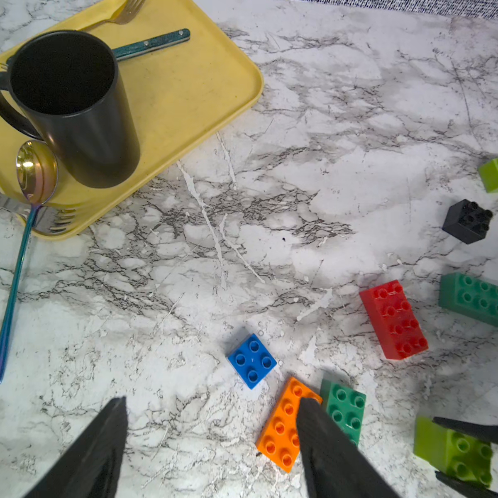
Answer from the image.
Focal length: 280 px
Measured sideways from the fingers, the position of the lime brick at <457, 453> is 0.18m right.
Measured sideways from the fingers, the position of the spoon at <37, 164> is 0.15m left.
Measured sideways from the fingers, the position of the yellow tray at <192, 84> is 0.02m left.
Measured sideways from the fingers, the position of the orange brick at <278, 443> is 0.06m right.
Measured sideways from the fingers, the position of the blue brick at <253, 362> is 0.04m right.
Ignoring sideways offset, the blue brick at <253, 362> is ahead of the fingertips along the approach axis by 0.11m.
The vertical component of the yellow tray at <192, 84>'s offset from the gripper axis, in the wrist image, is 0.11m up.
